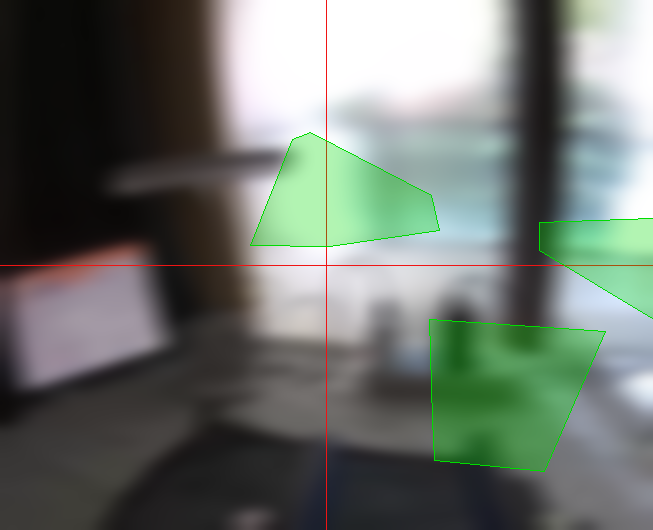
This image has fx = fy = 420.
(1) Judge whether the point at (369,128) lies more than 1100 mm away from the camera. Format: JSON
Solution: {"estimate": false}
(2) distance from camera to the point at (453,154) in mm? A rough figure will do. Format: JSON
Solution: {"estimate_mm": 587}
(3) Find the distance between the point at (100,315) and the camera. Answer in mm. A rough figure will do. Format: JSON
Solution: {"estimate_mm": 522}
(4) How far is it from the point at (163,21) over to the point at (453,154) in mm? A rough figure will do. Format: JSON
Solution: {"estimate_mm": 462}
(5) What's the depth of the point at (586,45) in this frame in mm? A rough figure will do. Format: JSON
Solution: {"estimate_mm": 456}
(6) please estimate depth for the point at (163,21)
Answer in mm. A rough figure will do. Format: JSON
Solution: {"estimate_mm": 459}
